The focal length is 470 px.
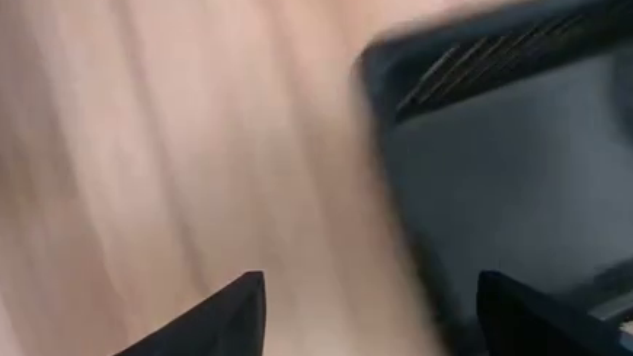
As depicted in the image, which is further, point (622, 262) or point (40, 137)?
point (622, 262)

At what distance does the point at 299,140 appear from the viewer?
13.6cm

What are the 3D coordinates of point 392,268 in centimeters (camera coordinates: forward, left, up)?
(14.1, -2.3, -2.8)

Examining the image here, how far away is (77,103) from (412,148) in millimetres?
94

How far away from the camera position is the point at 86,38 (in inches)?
5.00

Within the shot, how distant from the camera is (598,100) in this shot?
15.2 centimetres

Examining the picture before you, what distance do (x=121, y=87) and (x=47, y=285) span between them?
0.056 meters

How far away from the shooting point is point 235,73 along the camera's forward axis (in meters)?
0.133

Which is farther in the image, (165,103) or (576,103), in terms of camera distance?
(576,103)

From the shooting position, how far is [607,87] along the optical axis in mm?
153

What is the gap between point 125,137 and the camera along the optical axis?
12.9cm

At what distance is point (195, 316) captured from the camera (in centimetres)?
7.9

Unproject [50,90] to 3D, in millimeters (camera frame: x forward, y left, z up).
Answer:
(126, 69, 23)

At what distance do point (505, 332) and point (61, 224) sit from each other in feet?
0.370

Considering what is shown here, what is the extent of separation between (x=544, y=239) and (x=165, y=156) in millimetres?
120

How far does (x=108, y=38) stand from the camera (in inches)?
5.04

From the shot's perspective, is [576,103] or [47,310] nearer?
[47,310]

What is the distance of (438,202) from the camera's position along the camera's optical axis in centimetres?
14.3

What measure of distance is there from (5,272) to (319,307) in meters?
0.085

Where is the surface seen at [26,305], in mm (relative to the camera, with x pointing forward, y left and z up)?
(125, 77, -34)

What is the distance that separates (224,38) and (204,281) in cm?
6.8
